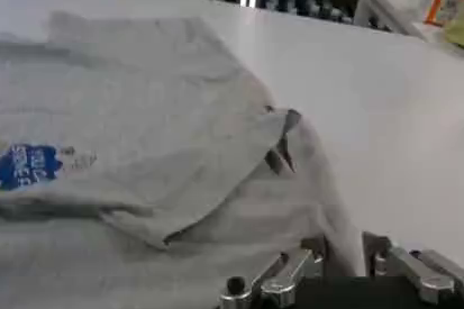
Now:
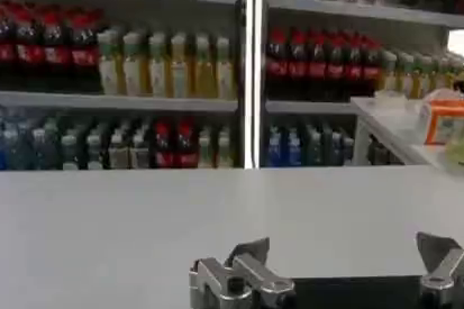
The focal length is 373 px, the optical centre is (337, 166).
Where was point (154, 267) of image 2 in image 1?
[156, 64]
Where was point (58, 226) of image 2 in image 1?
[58, 15]
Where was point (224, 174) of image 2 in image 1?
[223, 6]
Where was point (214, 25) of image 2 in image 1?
out of view
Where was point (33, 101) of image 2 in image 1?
out of view
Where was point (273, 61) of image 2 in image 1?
out of view
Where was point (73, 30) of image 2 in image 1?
out of view
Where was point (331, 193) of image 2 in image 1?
[328, 42]
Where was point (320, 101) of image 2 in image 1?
out of view
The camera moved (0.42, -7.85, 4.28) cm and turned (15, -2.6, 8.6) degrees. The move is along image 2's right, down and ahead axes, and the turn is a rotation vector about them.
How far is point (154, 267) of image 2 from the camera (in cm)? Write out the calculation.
Match in image 1: (156, 64)
Lens distortion: small
With the camera's turn undone = (156, 64) rotated by (-15, 2.6, -8.6) degrees = (176, 190)
Disparity in y = 190 - 267 = -77 px
Pixels from centre = 190 - 166 = 24 px
Depth = (focal length * move down - pixels from centre * move ahead) / disparity = (373 * (-7.85) - 24 * 4.28) / (-77) = (-2928.05 - 102.72) / (-77) = -3030.77 / (-77) = 39.4 cm
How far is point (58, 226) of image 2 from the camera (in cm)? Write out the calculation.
Match in image 1: (58, 15)
Lens distortion: small
With the camera's turn undone = (58, 15) rotated by (-15, 2.6, -8.6) degrees = (86, 160)
Disparity in y = 160 - 226 = -66 px
Pixels from centre = 160 - 166 = -6 px
Depth = (focal length * move down - pixels from centre * move ahead) / disparity = (373 * (-7.85) - (-6) * 4.28) / (-66) = (-2928.05 - (-25.68)) / (-66) = -2902.37 / (-66) = 44.0 cm
